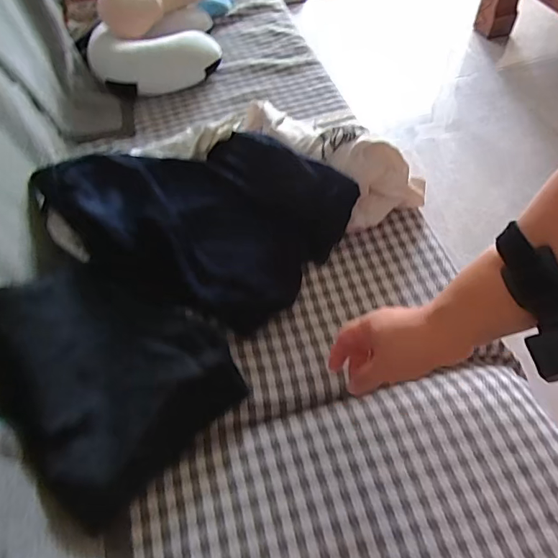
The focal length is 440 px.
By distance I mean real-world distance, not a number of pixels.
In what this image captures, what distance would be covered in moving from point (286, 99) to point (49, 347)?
65.6 cm

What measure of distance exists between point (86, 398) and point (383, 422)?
12.59 inches

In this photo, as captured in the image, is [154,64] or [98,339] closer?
[98,339]

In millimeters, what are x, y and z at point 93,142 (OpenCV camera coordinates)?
(-348, -257, 819)

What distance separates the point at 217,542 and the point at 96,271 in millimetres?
329

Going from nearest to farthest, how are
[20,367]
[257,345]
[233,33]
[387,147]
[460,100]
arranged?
[20,367], [257,345], [387,147], [233,33], [460,100]

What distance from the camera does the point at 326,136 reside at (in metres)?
0.610

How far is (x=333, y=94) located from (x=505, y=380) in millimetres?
616

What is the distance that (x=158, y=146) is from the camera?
2.248 feet

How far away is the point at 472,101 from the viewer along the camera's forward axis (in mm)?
1556

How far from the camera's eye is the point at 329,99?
2.807 feet

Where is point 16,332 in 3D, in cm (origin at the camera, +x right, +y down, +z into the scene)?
(-25.2, 5.1, 41.8)

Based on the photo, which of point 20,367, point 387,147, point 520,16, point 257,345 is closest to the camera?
point 20,367

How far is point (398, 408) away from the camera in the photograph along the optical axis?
1.621ft

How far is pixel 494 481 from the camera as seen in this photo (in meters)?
0.444

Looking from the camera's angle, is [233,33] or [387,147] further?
[233,33]

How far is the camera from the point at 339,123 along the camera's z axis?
79.3cm

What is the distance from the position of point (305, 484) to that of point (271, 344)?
167 mm

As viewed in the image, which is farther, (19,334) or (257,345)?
(257,345)

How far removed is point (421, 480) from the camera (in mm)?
449

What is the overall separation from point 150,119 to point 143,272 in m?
0.442

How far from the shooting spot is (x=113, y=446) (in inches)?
17.58

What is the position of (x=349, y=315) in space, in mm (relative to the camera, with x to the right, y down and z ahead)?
(91, 47, 565)
